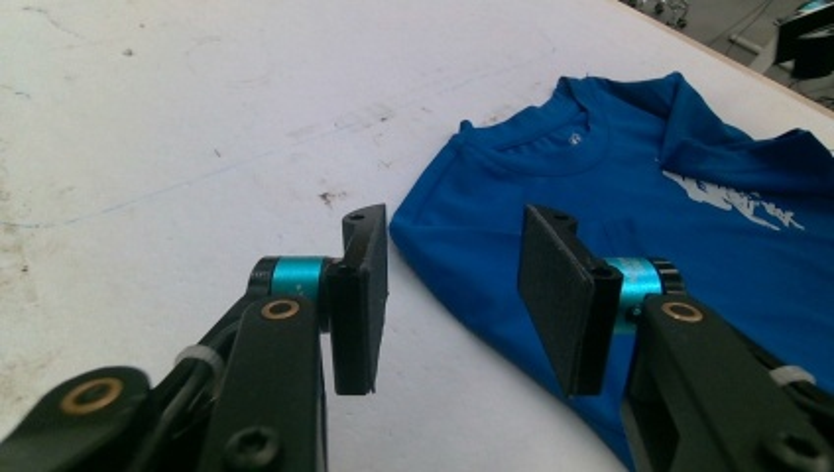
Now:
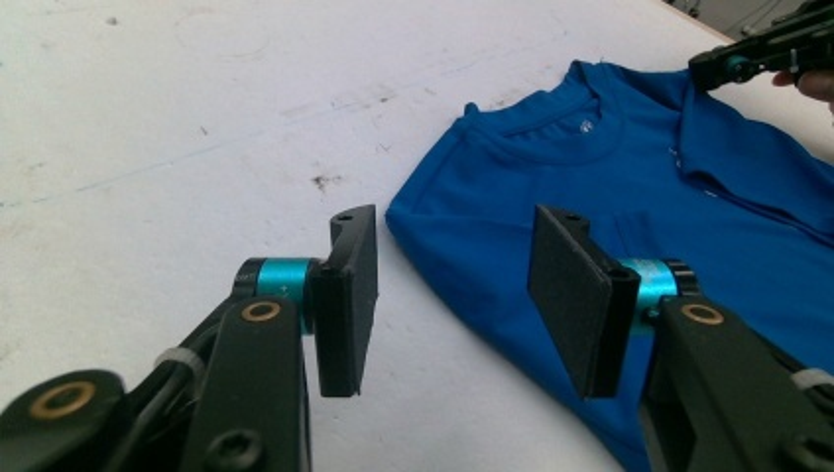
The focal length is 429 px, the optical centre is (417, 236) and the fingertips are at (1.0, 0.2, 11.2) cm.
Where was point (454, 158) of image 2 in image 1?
[451, 172]
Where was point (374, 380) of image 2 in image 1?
[383, 379]
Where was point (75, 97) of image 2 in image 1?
[98, 125]
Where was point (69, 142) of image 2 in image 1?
[95, 167]
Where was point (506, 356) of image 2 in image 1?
[504, 356]
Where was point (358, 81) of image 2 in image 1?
[359, 102]
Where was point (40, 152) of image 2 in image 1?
[69, 177]
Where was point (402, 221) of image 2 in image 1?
[404, 232]
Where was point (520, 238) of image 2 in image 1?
[512, 245]
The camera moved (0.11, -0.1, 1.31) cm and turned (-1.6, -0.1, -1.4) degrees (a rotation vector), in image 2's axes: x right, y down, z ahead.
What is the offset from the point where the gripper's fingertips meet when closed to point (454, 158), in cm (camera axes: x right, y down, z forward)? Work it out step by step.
In image 1: (451, 172)
Lens distortion: small
Corrected for the turn = (451, 172) rotated by (1.6, 0.1, 1.4) degrees = (454, 161)
Disparity in y = 161 - 158 = 3 px, too small to triangulate
Estimated depth ~ 21.5 cm
Right of the camera = (x - centre x) * depth / focal length = (454 - 417) * 21.5 / 429 = 1.9 cm
Down from the camera = (y - centre y) * depth / focal length = (158 - 236) * 21.5 / 429 = -3.9 cm
From the fingertips = (right, down, depth) - fingertips = (1.9, -3.9, 21.5) - (1.0, 0.2, 11.2) = (0.9, -4.1, 10.3) cm
Is that point where the fingertips would close? no
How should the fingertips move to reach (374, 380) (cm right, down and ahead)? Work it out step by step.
In image 1: (383, 379)
Lens distortion: small
Corrected for the turn = (383, 379) rotated by (1.6, 0.1, 1.4) degrees = (381, 365)
Disparity in y = 365 - 380 = -15 px
Pixels from centre = 365 - 236 = 129 px
Depth = (focal length * move down - pixels from centre * move ahead) / disparity = (429 * (-0.1) - 129 * 1.31) / (-15) = (-42.9 - 168.99) / (-15) = -211.89 / (-15) = 14.1 cm
Right of the camera = (x - centre x) * depth / focal length = (374 - 417) * 14.1 / 429 = -1.4 cm
Down from the camera = (y - centre y) * depth / focal length = (380 - 236) * 14.1 / 429 = 4.7 cm
From the fingertips = (right, down, depth) - fingertips = (-1.4, 4.7, 14.1) - (1.0, 0.2, 11.2) = (-2.4, 4.5, 2.9) cm
Is that point where the fingertips would close? no
